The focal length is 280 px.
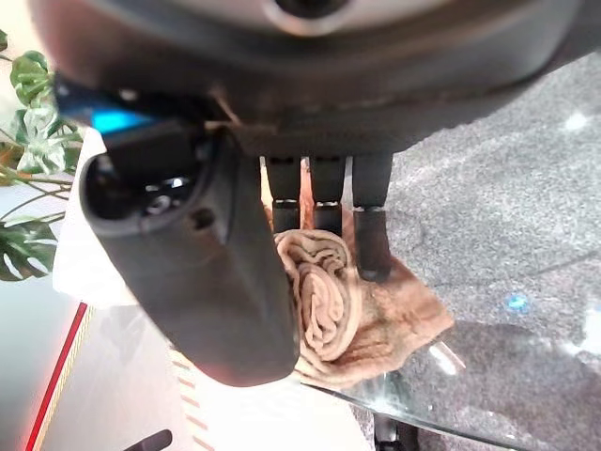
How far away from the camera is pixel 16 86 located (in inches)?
36.79

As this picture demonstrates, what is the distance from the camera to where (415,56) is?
0.156 feet

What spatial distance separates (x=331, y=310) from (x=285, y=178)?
0.201 ft

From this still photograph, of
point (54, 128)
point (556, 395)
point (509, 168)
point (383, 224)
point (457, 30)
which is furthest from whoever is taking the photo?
point (54, 128)

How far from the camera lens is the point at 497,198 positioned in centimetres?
44.5

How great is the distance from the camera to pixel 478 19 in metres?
0.042

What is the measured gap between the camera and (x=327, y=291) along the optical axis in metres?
0.113

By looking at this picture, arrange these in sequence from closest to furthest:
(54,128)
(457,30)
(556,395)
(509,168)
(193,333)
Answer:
(457,30), (193,333), (556,395), (509,168), (54,128)

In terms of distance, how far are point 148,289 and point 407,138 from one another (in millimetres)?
71

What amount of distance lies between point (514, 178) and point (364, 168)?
1.494 ft

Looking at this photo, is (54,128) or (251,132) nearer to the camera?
(251,132)

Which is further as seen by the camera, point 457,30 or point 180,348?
point 180,348

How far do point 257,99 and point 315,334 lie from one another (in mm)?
87

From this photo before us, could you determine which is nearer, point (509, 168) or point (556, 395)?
point (556, 395)

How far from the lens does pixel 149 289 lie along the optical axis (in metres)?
0.065

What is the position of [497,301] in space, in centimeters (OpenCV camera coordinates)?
(28.3, 9.7, 40.7)

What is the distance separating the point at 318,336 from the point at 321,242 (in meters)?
0.038

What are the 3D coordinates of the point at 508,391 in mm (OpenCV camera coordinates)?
(268, 202, 362)

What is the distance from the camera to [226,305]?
2.88 inches

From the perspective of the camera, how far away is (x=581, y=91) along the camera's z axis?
0.421m

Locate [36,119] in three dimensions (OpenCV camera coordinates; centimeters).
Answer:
(-80.3, -34.7, 85.8)

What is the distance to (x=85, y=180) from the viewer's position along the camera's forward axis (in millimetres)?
58

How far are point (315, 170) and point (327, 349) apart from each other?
0.073 m
